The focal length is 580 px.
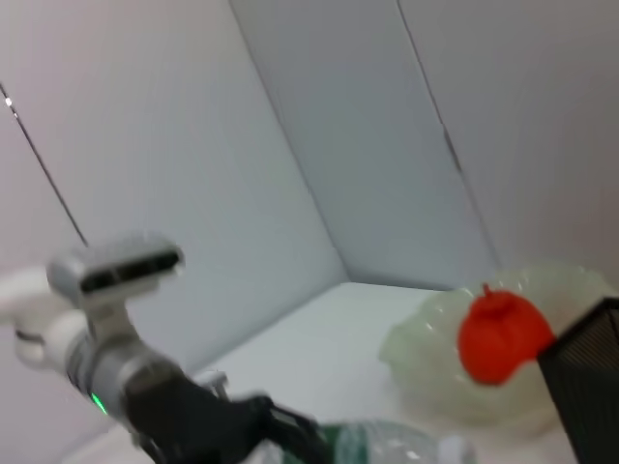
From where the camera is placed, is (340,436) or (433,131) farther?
(433,131)

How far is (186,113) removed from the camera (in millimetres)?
931

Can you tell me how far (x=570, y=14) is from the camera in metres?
0.471

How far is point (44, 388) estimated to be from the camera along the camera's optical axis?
2.760 ft

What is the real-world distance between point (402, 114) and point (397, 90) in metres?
0.030

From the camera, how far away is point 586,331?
0.370 m

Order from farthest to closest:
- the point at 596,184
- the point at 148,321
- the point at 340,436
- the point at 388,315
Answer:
the point at 148,321 → the point at 388,315 → the point at 596,184 → the point at 340,436

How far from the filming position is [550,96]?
522 millimetres

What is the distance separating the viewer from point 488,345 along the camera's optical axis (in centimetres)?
52.6

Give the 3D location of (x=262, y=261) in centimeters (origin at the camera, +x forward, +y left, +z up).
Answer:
(99.2, 9.0, -4.8)

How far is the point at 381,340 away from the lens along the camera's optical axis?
741mm

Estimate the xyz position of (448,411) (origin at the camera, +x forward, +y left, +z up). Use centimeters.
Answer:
(53.5, -12.0, -16.2)

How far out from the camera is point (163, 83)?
91.5 centimetres

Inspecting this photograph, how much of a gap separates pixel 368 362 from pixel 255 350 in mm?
256

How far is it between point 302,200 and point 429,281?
0.969 ft

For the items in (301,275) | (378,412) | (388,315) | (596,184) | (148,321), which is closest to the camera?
(596,184)

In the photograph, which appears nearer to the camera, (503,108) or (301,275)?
(503,108)

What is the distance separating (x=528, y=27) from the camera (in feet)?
1.668

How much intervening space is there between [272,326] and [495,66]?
0.582 meters

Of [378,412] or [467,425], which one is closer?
[467,425]

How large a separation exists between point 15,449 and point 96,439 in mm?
106

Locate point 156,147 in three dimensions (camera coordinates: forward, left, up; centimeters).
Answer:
(91.0, 24.7, 13.3)

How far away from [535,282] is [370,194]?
0.316m
